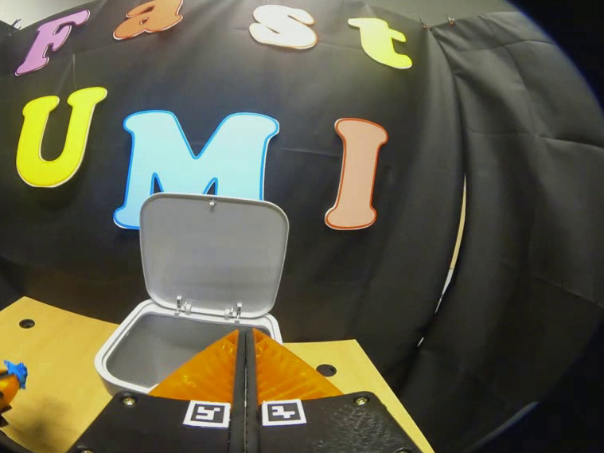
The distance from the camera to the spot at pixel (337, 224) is 23 inches.
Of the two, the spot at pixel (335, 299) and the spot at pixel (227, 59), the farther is the spot at pixel (335, 299).
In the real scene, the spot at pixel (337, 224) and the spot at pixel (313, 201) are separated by 3 inches, point to point.
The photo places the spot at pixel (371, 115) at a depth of 22 inches.
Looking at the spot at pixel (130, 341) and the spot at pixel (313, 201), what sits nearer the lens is the spot at pixel (130, 341).
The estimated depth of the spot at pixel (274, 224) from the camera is 12 inches.
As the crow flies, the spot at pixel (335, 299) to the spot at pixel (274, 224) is 17 inches.
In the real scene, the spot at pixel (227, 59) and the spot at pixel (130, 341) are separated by 26 inches, point to point.
